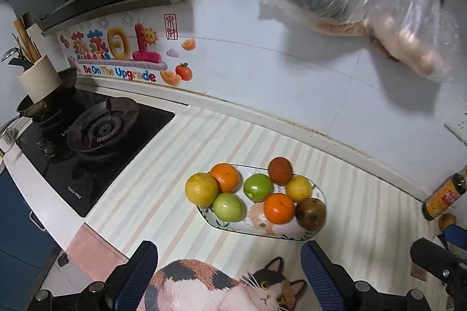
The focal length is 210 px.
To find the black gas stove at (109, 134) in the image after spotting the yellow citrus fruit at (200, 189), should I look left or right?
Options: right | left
left

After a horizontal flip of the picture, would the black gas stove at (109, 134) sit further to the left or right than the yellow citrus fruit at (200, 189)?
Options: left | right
right

